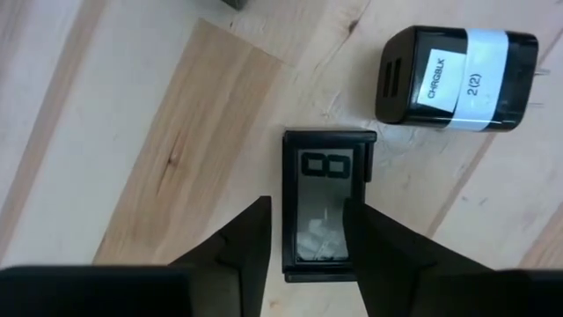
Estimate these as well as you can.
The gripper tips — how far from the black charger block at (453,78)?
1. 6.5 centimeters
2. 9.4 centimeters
1
